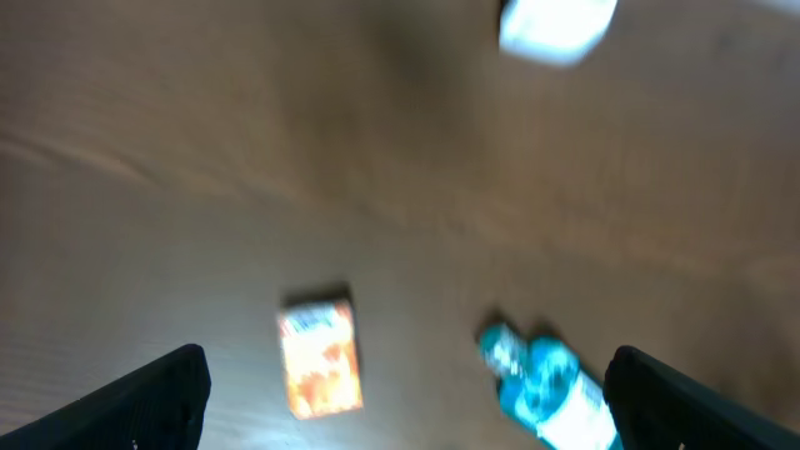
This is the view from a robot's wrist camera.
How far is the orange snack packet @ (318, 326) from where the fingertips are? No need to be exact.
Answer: 8 inches.
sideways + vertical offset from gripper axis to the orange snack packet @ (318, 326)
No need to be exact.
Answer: 2 inches to the left and 5 inches down.
